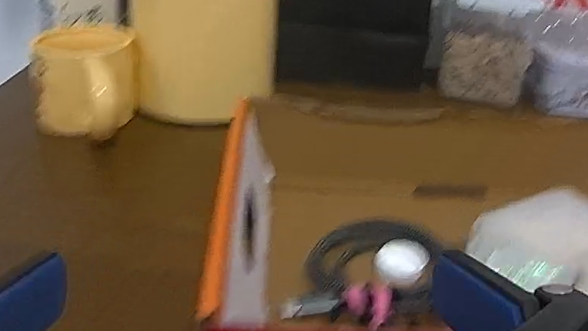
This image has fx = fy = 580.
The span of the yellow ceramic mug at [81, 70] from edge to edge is 9.3 cm.
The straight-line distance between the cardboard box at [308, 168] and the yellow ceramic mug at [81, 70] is 20.2 cm.
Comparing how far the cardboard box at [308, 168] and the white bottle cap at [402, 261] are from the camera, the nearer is the white bottle cap.
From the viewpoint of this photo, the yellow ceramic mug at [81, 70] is 46.5 cm away.
